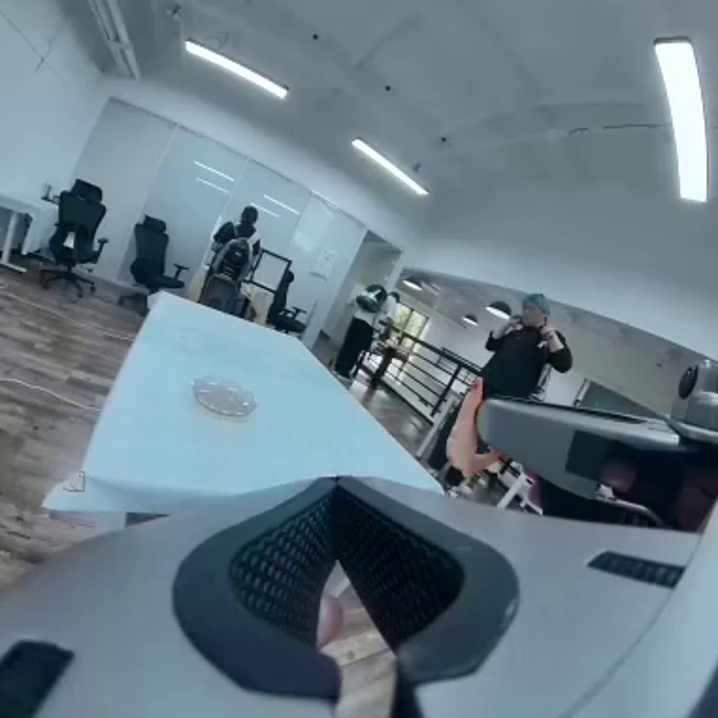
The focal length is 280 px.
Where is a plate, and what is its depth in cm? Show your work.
Location: (221, 398)
Endpoints: (193, 390), (253, 407)
Size in the image = √((253 - 193)² + (407 - 390)²) = 62 px
Actual size ≈ 14.2 cm
Depth = focal length · actual size / size in the image = 280 · 14.2 / 62 = 64.1 cm
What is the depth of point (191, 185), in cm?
319.3
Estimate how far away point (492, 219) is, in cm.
363.6
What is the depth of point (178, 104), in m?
2.70
